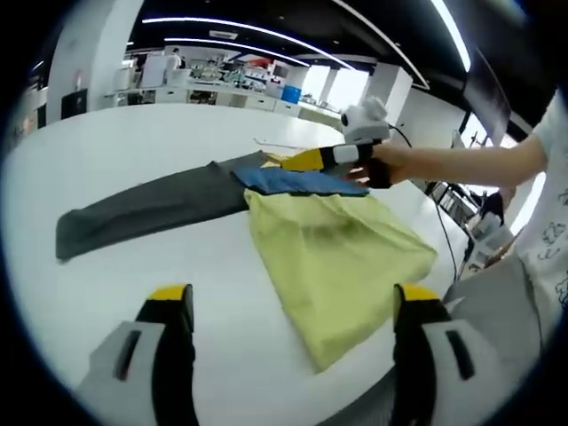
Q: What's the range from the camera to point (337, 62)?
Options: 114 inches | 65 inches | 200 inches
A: 200 inches
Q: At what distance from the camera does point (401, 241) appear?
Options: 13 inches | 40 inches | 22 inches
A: 13 inches
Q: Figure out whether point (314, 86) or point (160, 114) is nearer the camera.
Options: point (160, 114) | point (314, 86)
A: point (160, 114)
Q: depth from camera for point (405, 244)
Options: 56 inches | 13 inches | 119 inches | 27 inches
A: 13 inches
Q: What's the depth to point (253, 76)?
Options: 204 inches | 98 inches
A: 204 inches
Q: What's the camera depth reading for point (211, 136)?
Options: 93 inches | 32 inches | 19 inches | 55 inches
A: 19 inches
